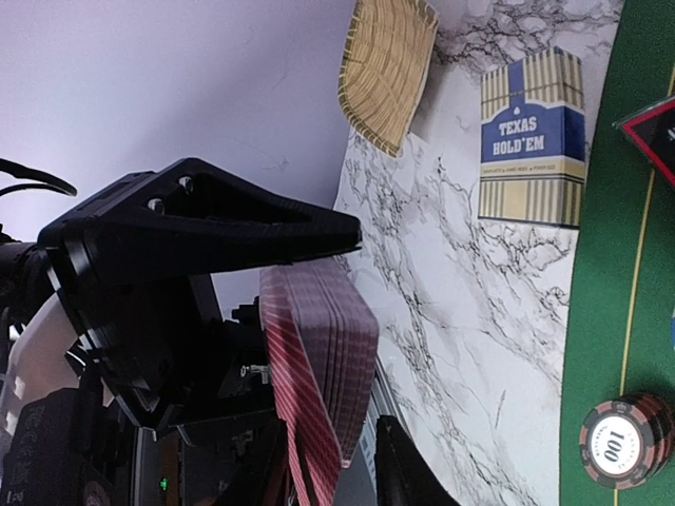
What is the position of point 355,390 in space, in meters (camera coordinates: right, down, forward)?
(0.006, 0.033, 0.082)

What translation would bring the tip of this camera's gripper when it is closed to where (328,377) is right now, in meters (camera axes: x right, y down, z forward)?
(-0.001, -0.022, -0.011)

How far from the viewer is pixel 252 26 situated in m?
0.431

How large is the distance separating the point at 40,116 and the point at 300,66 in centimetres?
42.2

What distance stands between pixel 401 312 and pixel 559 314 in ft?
0.625

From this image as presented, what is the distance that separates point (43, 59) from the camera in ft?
1.218

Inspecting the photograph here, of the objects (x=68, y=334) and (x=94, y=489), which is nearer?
(x=94, y=489)

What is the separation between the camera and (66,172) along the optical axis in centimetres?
49.2

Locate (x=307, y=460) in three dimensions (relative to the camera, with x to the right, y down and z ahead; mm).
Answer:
(-6, 55, 84)

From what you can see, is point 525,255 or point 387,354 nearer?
point 525,255

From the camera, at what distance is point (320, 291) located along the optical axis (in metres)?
0.091

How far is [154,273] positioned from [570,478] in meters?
0.209

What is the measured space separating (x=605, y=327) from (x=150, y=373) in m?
0.192

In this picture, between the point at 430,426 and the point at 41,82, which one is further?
the point at 41,82

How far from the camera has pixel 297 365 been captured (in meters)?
0.085

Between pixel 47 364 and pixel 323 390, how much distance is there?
0.304ft

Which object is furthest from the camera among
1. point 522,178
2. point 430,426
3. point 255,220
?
point 430,426

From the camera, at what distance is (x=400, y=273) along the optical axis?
34.8cm

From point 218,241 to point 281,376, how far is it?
42 mm

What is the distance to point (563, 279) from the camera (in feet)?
0.524

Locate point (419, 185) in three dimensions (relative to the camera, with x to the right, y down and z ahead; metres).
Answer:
(0.080, -0.058, 0.312)

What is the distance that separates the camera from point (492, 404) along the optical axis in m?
0.207

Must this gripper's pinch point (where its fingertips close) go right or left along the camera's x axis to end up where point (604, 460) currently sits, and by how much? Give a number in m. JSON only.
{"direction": "right", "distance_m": 0.114}

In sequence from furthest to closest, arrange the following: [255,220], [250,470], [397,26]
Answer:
[397,26]
[255,220]
[250,470]

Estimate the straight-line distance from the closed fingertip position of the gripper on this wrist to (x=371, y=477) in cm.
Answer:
37.1

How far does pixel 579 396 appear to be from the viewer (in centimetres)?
14.0

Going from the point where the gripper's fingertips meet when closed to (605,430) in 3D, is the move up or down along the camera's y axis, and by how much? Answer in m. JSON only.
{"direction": "down", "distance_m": 0.022}
